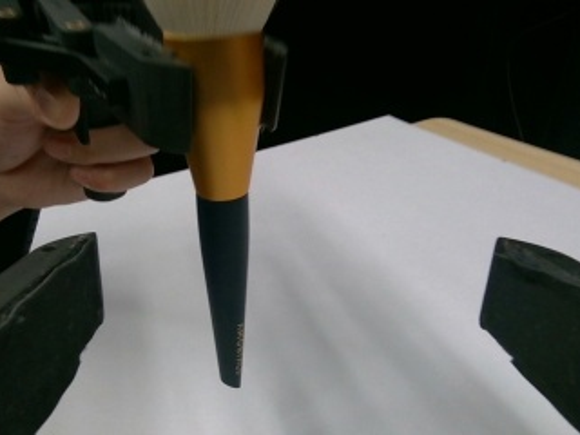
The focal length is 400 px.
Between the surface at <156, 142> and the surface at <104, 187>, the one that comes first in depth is the surface at <156, 142>.
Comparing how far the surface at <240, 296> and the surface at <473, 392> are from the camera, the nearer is the surface at <240, 296>.
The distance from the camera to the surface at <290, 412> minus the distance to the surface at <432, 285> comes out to -0.078 metres.
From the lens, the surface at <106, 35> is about 0.095 metres away.
